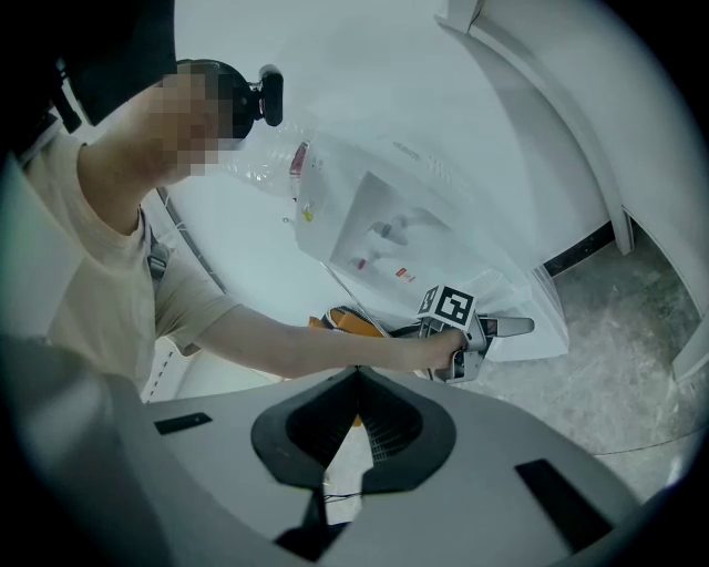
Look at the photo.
1. How far away does pixel column 222, row 380 sit from the point where this was shot (cm)? Round it.
239 centimeters
2. How far away does pixel column 263, row 145 sit from the point where this was shot (cm)? Round it.
28 centimeters
3. How far away does pixel column 279, row 266 sit from the point where this was shot (cm)? Round it.
121 centimeters
4. How far away does pixel column 461, row 367 sit from the point where this was shot (cm)? Round it.
24 centimeters
5. How far away does pixel column 221, row 210 sit from the point where this was shot (cm)? Round it.
92 centimeters
6. How far away does pixel column 309, row 152 sit from the point where this was shot (cm)? Round it.
21 centimeters
